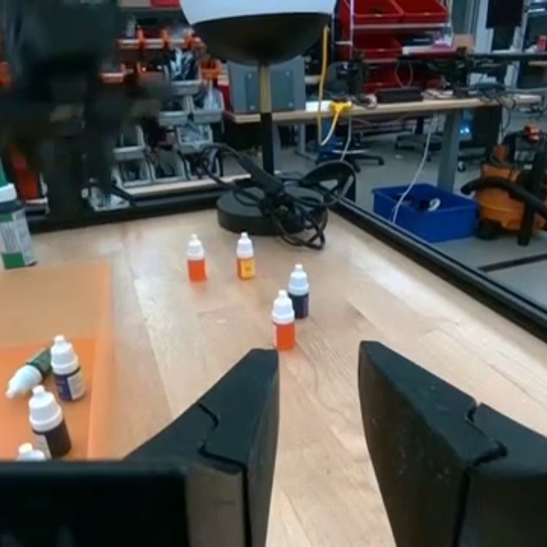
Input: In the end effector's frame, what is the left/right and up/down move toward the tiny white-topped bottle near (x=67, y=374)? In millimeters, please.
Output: Move the gripper 153 mm to the left and 127 mm down.
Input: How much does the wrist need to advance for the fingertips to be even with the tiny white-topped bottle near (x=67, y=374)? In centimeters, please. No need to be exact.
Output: Roughly 20 cm ahead of the tips.
